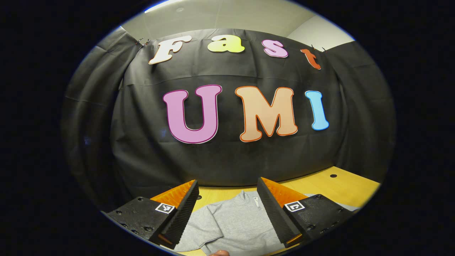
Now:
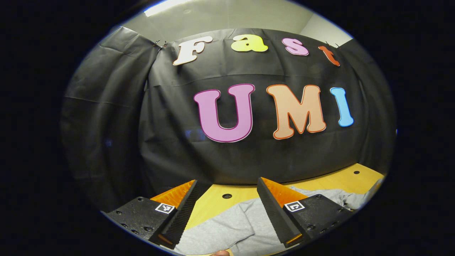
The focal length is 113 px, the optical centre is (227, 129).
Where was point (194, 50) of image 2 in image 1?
[171, 49]
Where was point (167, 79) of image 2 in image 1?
[140, 78]
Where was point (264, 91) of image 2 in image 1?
[233, 93]
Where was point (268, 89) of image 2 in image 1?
[236, 91]
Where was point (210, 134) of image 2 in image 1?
[177, 134]
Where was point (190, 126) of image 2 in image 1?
[158, 126]
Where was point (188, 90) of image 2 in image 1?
[159, 90]
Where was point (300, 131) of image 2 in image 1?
[269, 134]
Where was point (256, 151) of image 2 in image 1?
[222, 153]
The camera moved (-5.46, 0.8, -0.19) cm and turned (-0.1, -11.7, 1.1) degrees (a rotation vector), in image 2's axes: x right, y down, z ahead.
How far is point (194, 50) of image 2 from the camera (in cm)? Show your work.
Same point in image 1: (171, 49)
Lens distortion: too large to triangulate
Depth by eye ≈ 62.8 cm
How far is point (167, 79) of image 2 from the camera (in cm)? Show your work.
Same point in image 1: (140, 78)
Lens distortion: too large to triangulate
Depth by eye ≈ 62.8 cm
